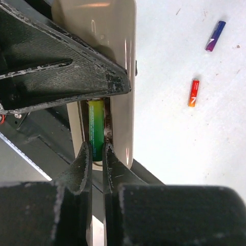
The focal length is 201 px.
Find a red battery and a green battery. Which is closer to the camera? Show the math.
Red battery: at (194, 93), depth ~ 32.3 cm
Green battery: at (96, 128), depth ~ 13.8 cm
Depths: 13.8 < 32.3
Closer to the camera: green battery
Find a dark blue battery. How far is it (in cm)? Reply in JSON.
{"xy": [215, 36], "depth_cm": 29.8}
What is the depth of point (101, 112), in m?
0.14
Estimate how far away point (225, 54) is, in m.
0.31
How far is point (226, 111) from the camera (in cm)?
32.5
